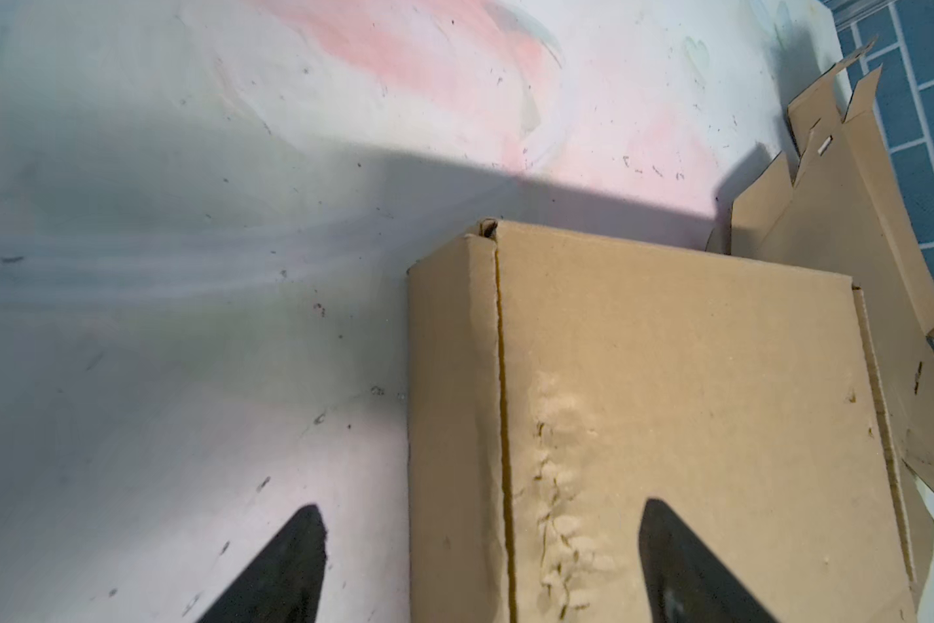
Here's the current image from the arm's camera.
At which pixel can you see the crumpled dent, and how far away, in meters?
(561,450), 0.131 m
